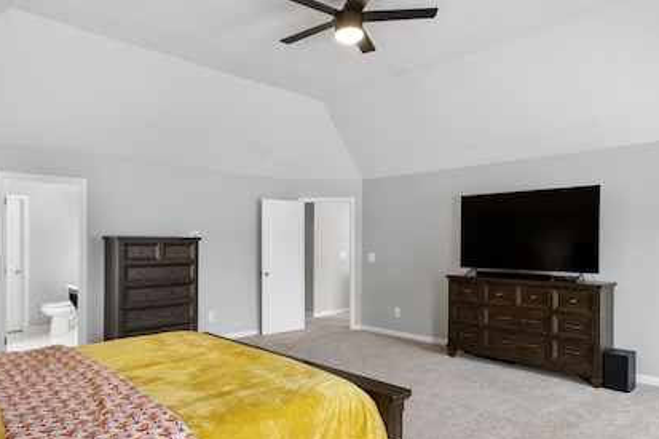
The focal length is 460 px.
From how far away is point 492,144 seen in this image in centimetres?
540

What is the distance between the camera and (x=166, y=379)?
7.44 ft

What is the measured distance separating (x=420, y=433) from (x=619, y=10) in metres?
3.47

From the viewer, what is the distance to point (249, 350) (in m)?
2.78

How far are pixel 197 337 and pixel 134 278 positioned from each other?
2271 millimetres

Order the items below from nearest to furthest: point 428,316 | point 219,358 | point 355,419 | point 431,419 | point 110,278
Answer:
point 355,419
point 219,358
point 431,419
point 110,278
point 428,316

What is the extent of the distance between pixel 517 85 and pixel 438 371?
2.97 meters

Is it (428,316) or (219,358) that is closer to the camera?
(219,358)

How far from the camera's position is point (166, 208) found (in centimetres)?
585

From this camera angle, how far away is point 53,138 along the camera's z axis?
489 cm

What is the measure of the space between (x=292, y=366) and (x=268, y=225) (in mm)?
4339

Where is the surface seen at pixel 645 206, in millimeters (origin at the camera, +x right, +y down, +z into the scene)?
(3030, -113, 4425)

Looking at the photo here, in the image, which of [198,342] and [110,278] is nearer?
[198,342]

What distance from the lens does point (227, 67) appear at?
189 inches

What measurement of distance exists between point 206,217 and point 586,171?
4540 millimetres

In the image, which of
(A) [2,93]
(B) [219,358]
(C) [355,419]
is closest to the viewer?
(C) [355,419]

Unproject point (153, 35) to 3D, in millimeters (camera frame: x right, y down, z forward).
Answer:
(-1477, -1532, 4055)

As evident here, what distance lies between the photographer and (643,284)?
4.40 m

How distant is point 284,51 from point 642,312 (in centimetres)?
422

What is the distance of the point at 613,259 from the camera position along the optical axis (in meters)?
4.61

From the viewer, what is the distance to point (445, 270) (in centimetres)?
601

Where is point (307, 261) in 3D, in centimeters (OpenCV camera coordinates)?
(-41, 78, 852)

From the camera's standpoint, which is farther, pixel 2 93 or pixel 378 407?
pixel 2 93
